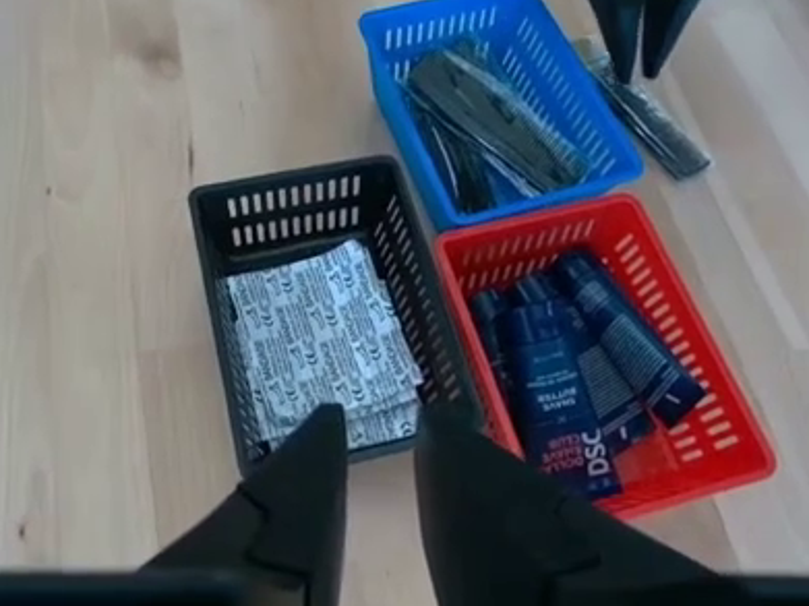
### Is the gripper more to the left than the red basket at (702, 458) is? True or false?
True.

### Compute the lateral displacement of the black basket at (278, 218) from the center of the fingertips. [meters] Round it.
Left 0.04 meters.

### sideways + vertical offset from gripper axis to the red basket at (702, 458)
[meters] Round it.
Right 0.17 meters, down 0.12 meters.

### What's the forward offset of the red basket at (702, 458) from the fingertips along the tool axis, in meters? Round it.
0.19 meters.

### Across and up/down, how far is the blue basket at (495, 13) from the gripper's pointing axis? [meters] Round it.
Right 0.10 meters, up 0.09 meters.

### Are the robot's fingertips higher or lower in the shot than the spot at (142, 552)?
Higher.

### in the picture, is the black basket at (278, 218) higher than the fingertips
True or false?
True.

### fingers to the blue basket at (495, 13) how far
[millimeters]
388 millimeters.

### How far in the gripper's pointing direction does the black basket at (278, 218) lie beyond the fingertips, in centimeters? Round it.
27 centimeters.

